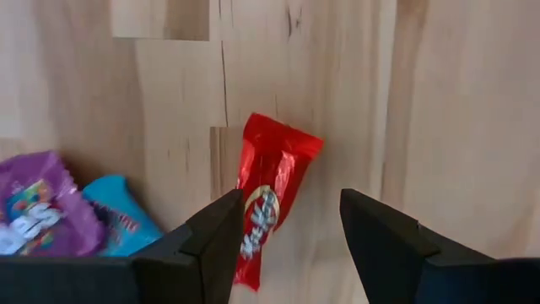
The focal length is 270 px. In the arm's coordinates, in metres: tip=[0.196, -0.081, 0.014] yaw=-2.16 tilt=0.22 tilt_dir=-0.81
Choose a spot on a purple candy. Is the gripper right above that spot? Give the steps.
Purple candy: at (35, 214)
Where the gripper would land: (291, 188)
Error right in the picture: about -0.121 m
Error up in the picture: about -0.013 m
Picture right, in the arm's axes = (cos(yaw), sin(yaw)) = (cos(-2.16), sin(-2.16)) = (-0.556, -0.831)
Picture up, in the arm's axes = (-sin(yaw), cos(yaw)) = (0.831, -0.556)
Move = error right * picture right + error up * picture up = -0.121 * (-0.556, -0.831) + (-0.013) * (0.831, -0.556) = (0.056, 0.108) m
Target = tip + move = (0.196, -0.081) + (0.056, 0.108) = (0.252, 0.027) m
Length of the move = sqrt(0.056^2 + 0.108^2) = 0.122 m
Lined up (within 0.02 m)? 0.122 >= 0.02, so no
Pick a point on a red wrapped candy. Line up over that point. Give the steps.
Red wrapped candy: at (266, 203)
Where the gripper would land: (291, 188)
Error right in the picture: about -0.012 m
Error up in the picture: about -0.008 m
Picture right, in the arm's axes = (cos(yaw), sin(yaw)) = (cos(-2.16), sin(-2.16)) = (-0.556, -0.831)
Picture up, in the arm's axes = (-sin(yaw), cos(yaw)) = (0.831, -0.556)
Move = error right * picture right + error up * picture up = -0.012 * (-0.556, -0.831) + (-0.008) * (0.831, -0.556) = (0.000, 0.014) m
Target = tip + move = (0.196, -0.081) + (0.000, 0.014) = (0.196, -0.067) m
Length of the move = sqrt(0.000^2 + 0.014^2) = 0.014 m
Lined up already (within 0.02 m)? 0.014 < 0.02, so yes
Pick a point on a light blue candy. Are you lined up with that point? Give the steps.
Light blue candy: at (118, 221)
Where the gripper would land: (291, 188)
Error right in the picture: about -0.084 m
Error up in the picture: about -0.018 m
Picture right, in the arm's axes = (cos(yaw), sin(yaw)) = (cos(-2.16), sin(-2.16)) = (-0.556, -0.831)
Picture up, in the arm's axes = (-sin(yaw), cos(yaw)) = (0.831, -0.556)
Move = error right * picture right + error up * picture up = -0.084 * (-0.556, -0.831) + (-0.018) * (0.831, -0.556) = (0.032, 0.080) m
Target = tip + move = (0.196, -0.081) + (0.032, 0.080) = (0.228, -0.001) m
Length of the move = sqrt(0.032^2 + 0.080^2) = 0.086 m
Lined up (within 0.02 m)? 0.086 >= 0.02, so no
